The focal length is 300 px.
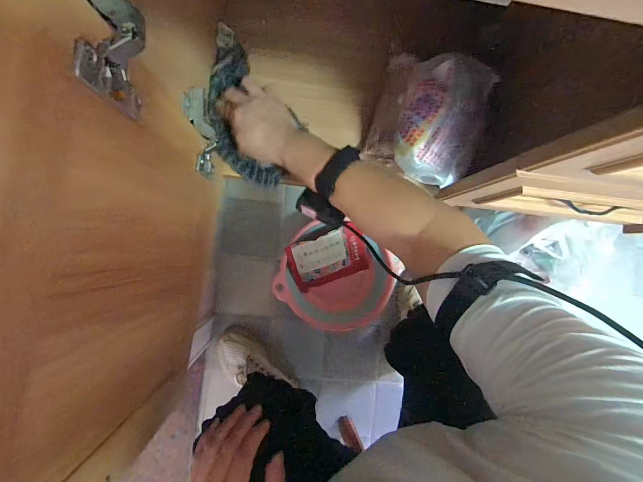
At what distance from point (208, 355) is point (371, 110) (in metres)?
0.679

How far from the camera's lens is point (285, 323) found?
789mm

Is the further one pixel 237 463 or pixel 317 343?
pixel 317 343

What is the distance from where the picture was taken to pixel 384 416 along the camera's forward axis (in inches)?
31.13

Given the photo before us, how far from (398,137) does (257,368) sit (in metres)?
0.592

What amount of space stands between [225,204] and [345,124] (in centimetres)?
41.4

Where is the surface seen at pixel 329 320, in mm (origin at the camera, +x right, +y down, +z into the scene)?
(22, 214, 811)

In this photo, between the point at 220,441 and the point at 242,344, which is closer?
the point at 220,441

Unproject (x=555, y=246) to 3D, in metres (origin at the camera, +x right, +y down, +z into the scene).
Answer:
(0.529, 0.012, 0.688)

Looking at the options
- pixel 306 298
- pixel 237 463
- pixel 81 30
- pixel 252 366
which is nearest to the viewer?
pixel 81 30

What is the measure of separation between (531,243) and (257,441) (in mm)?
694

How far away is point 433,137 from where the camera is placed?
397mm

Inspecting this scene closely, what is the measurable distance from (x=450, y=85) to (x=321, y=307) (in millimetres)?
579

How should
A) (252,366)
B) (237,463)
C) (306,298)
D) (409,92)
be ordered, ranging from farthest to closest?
(306,298)
(252,366)
(409,92)
(237,463)

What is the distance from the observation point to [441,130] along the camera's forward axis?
0.396 m

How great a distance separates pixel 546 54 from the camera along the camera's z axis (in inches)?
13.02

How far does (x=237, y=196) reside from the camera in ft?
2.559

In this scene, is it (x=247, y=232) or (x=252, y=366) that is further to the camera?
(x=247, y=232)

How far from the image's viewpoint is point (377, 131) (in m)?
0.468

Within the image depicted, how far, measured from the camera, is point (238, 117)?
1.323ft

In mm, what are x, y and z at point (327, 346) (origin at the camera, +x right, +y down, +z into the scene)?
(14, 282, 813)

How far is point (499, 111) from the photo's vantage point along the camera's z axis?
38.8 centimetres

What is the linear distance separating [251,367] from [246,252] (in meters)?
0.280
